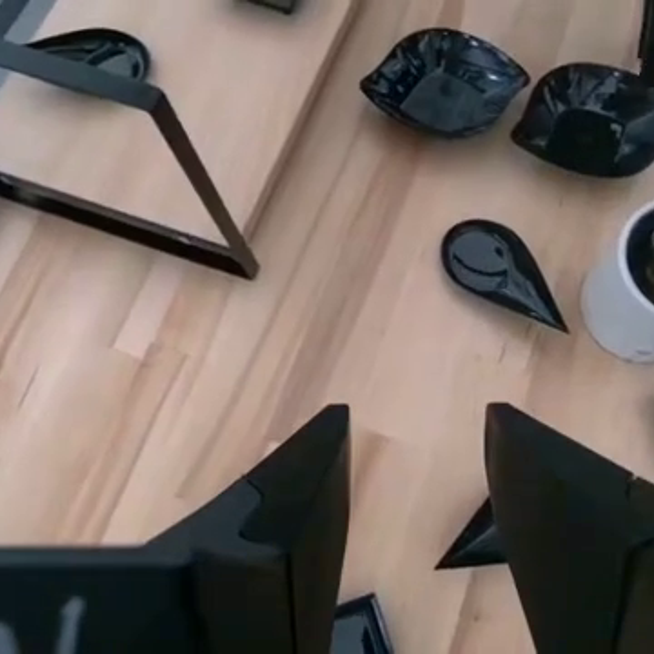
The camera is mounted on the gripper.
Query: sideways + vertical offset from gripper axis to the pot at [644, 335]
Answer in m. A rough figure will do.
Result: right by 0.14 m and down by 0.05 m
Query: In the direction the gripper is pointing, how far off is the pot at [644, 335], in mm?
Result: about 200 mm
